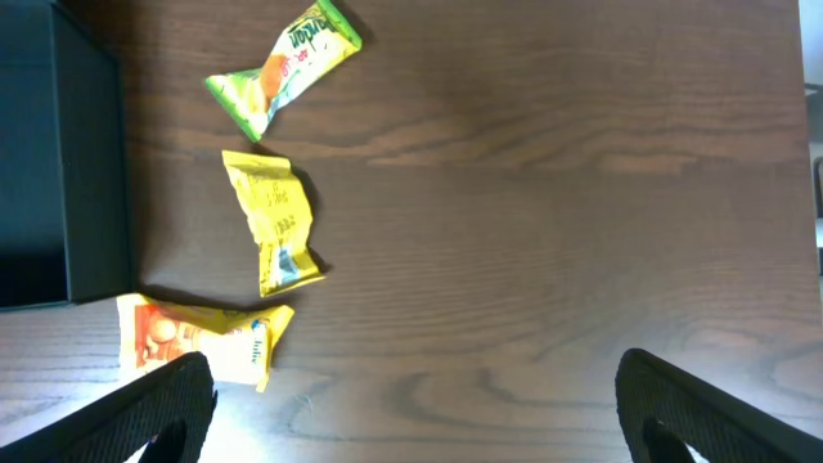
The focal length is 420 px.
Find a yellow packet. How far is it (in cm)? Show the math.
Pixel: (167, 329)
Edge pixels: (122, 336), (271, 349)
Size in pixels = sqrt((271 - 122)^2 + (349 - 336)^2) = 150 px
Actual size: about 10.1 cm
Distance from the camera = focal length * actual size / size in pixels = 420 * 10.1 / 150 = 28.3 cm
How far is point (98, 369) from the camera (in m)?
0.307
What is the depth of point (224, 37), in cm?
34.0
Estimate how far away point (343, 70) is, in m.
0.359
